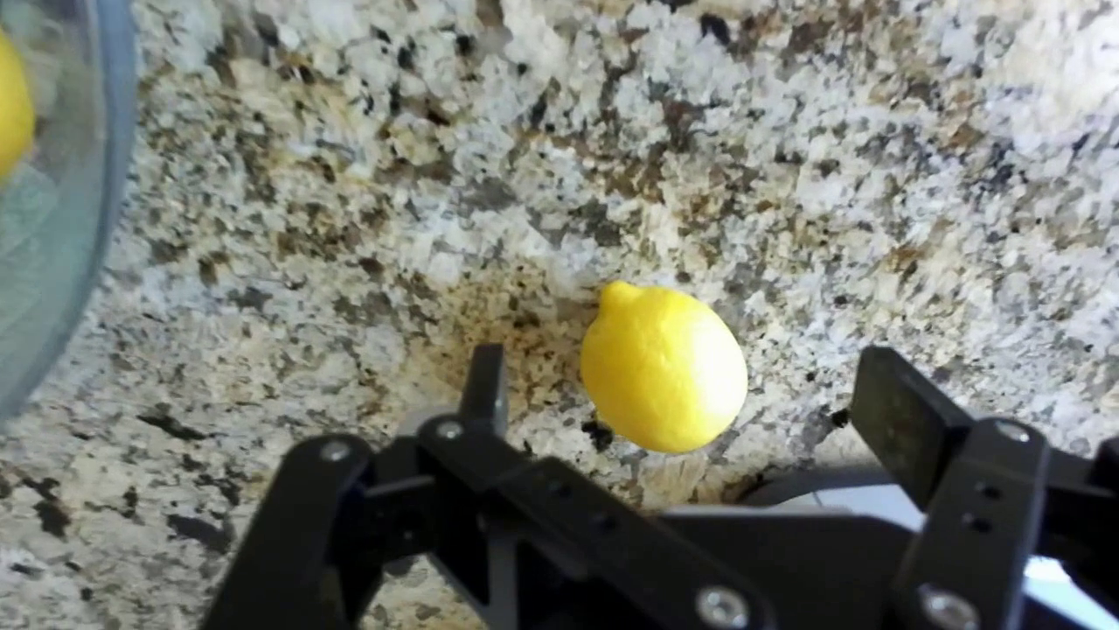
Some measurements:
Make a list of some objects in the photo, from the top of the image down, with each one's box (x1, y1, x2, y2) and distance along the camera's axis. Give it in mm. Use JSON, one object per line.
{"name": "clear glass bowl", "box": [0, 0, 136, 422], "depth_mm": 208}
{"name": "yellow lemon", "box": [0, 31, 35, 182], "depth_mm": 165}
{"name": "yellow lemon", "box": [580, 281, 747, 452], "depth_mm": 218}

